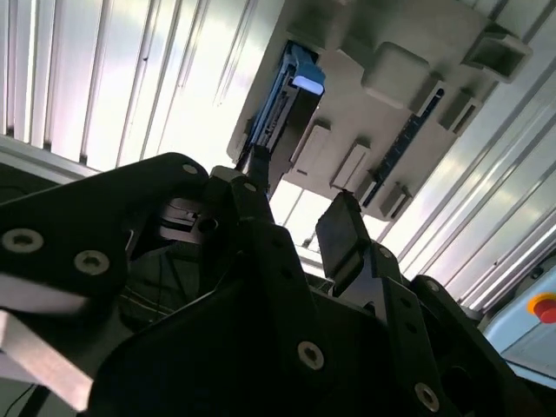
Question: What is the depth value of the disk located at (291,99)?
Answer: 19.2 cm

Question: How far is it from point (178,258) over to the disk located at (291,99)?
Answer: 128.2 cm

Question: Point (178,258) is how far from the camera?
Answer: 138.1 cm

Question: What's the range from the camera to point (63,36)?
Answer: 32.3 cm

Question: Range to point (519,261)?
Answer: 44.1 cm

